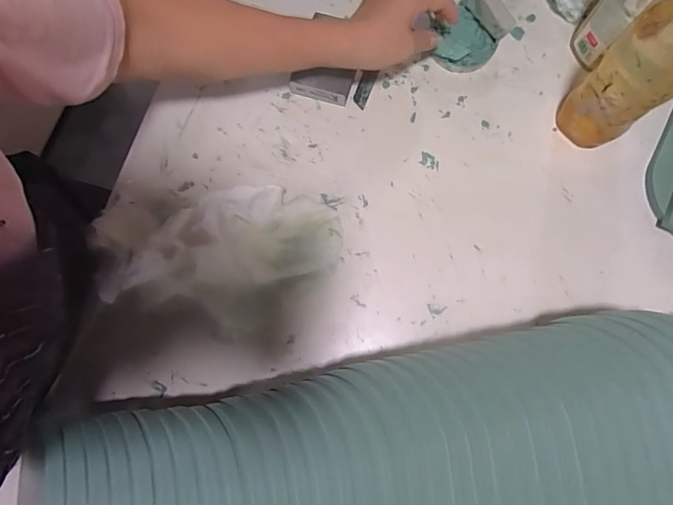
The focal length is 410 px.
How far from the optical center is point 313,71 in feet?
1.558

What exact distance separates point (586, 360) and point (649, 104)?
0.260 meters

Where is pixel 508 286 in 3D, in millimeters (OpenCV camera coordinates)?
(188, 37, 448)

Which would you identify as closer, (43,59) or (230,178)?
(43,59)

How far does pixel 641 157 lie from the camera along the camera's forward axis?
475mm

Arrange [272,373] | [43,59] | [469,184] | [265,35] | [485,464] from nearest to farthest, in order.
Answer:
[43,59] → [485,464] → [265,35] → [272,373] → [469,184]

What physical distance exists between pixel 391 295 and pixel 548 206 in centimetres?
20.8

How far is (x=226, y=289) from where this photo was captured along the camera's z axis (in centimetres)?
40.1

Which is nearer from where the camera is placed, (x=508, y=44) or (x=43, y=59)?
(x=43, y=59)

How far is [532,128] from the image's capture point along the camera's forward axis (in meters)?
0.487

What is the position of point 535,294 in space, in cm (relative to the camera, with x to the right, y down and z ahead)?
(21.6, 4.5, 44.5)

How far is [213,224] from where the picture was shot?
15.97 inches

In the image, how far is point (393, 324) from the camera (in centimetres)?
44.0

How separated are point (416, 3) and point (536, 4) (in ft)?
0.735

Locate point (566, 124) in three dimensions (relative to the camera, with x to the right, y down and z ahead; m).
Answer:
(0.262, -0.145, 0.467)

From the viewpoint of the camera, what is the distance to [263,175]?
1.575ft

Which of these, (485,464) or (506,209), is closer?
(485,464)

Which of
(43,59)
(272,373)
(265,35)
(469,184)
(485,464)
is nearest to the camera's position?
(43,59)

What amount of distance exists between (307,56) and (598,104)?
30.0 cm

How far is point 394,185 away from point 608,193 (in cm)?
24.5

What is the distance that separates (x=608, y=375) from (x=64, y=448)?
1.394 feet

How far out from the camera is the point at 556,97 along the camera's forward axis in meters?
0.499

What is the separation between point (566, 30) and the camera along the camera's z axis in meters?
0.516
